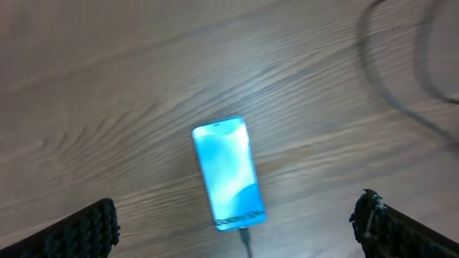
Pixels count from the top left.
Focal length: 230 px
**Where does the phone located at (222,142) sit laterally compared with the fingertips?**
Left 1.1 cm.

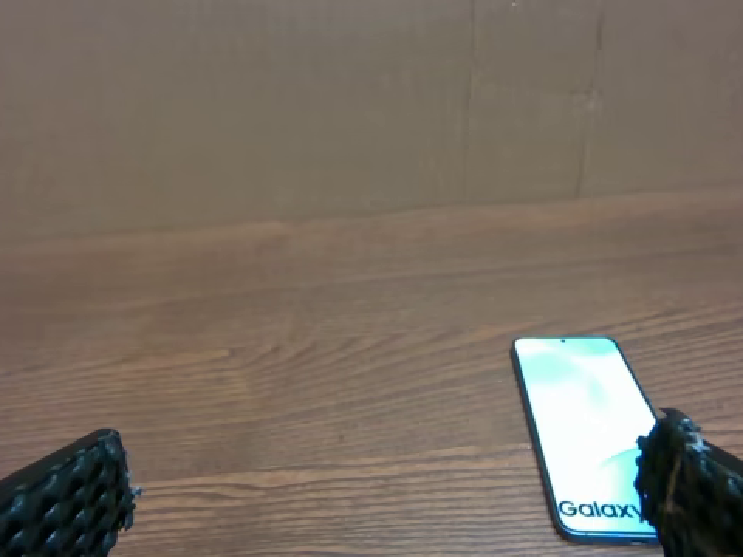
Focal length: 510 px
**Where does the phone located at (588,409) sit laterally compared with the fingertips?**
Right 13.6 cm.

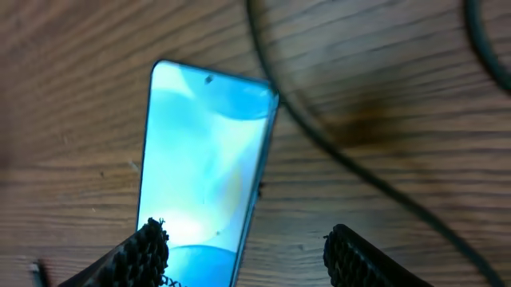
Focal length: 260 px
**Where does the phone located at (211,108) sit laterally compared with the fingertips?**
Left 2.2 cm.

